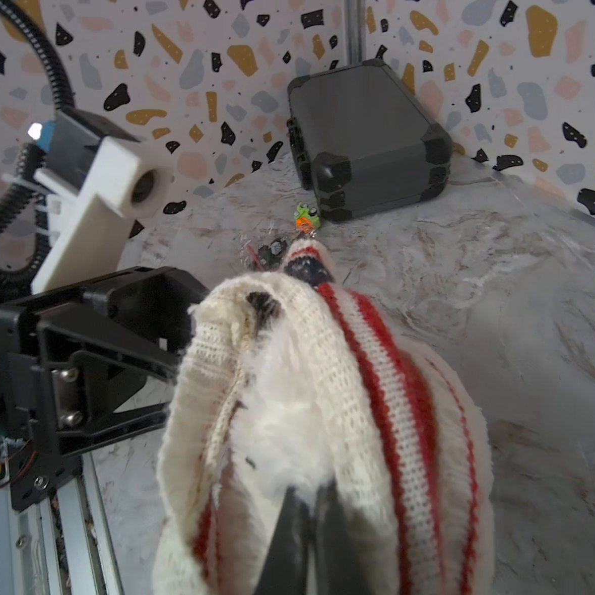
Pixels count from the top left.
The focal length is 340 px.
Question: Any idea how wide the dark grey hard case near x=370, y=151 is?
Answer: Best guess: 9.2 inches.

